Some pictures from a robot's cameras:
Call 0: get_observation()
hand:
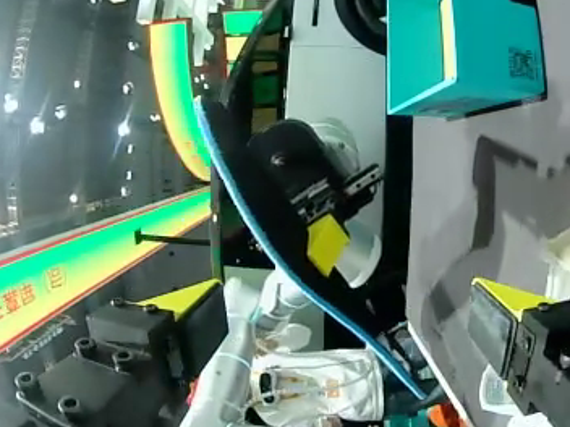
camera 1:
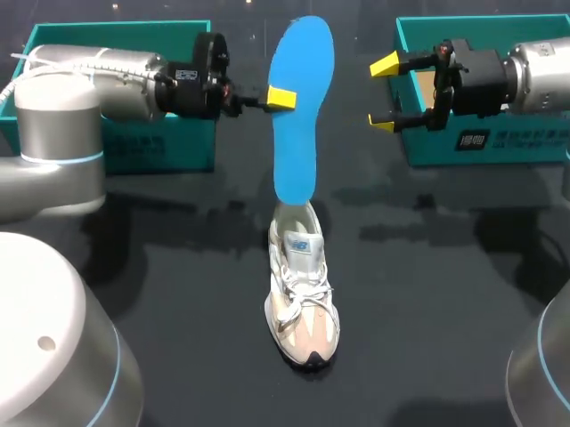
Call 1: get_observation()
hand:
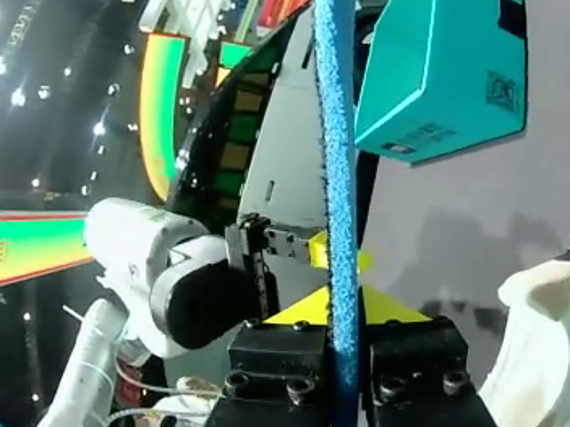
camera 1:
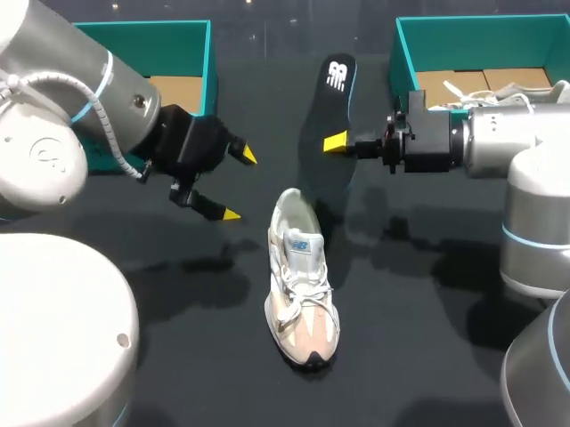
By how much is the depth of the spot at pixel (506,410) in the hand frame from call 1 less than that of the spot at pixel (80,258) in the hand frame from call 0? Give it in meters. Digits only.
5.40
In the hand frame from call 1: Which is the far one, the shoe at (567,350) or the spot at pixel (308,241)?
spot at pixel (308,241)
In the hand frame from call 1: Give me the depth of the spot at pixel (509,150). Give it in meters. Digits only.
0.35
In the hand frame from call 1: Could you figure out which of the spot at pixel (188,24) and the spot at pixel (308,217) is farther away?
spot at pixel (188,24)
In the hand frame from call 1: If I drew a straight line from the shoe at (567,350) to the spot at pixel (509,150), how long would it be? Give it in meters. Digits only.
0.29
